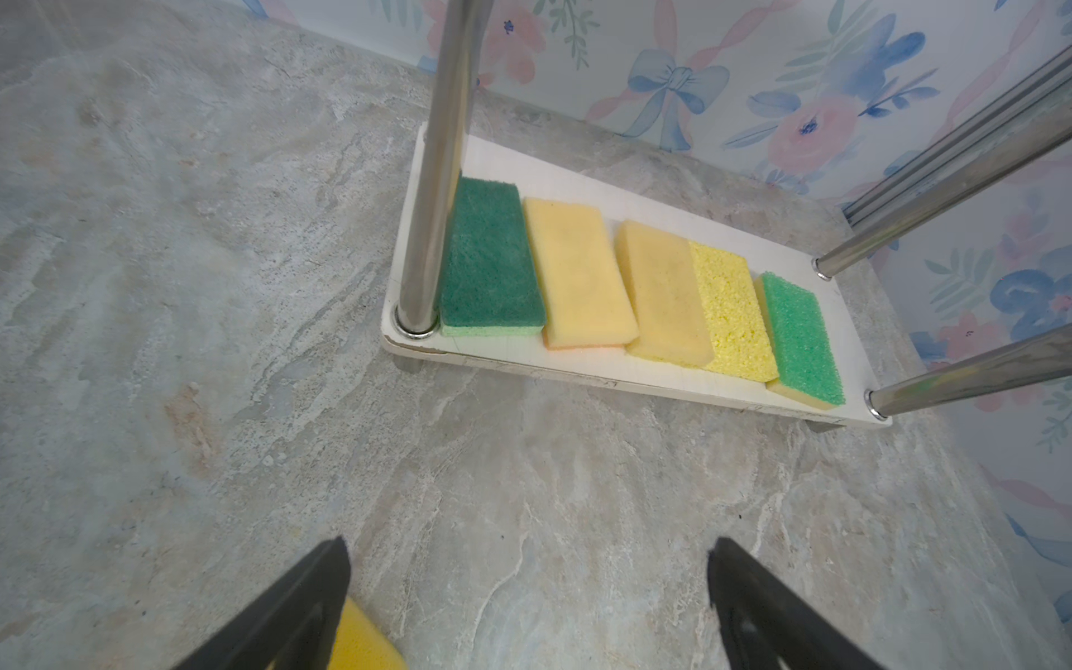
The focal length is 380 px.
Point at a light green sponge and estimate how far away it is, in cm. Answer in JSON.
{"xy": [809, 380], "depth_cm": 33.1}
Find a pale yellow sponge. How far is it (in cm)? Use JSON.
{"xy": [735, 326], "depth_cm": 32.9}
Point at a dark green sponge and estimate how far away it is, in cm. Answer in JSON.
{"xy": [489, 296], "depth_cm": 24.6}
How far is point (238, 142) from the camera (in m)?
0.322
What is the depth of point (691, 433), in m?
0.368
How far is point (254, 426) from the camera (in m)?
0.243
